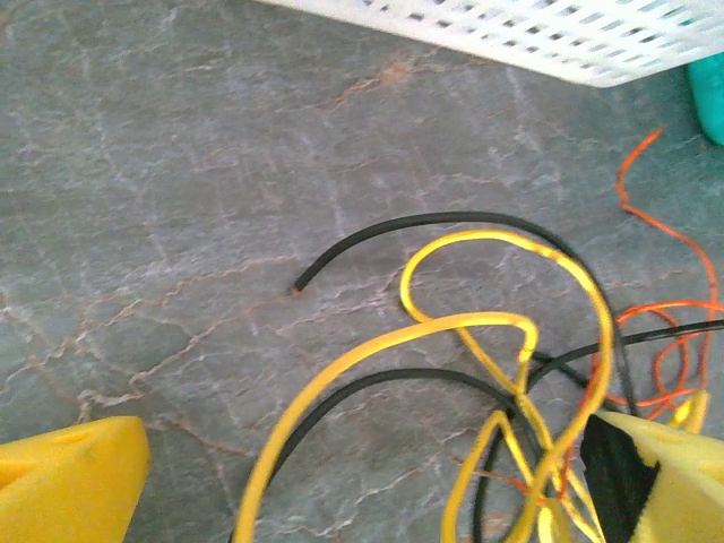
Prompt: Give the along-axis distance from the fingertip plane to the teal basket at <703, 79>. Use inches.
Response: Roughly 7.9 inches.

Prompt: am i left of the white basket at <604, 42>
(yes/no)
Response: Yes

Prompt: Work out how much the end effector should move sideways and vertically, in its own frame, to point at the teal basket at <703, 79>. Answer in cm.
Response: Shift 18.7 centimetres to the right and 6.2 centimetres up.

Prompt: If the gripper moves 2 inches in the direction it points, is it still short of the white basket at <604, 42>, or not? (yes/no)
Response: Yes

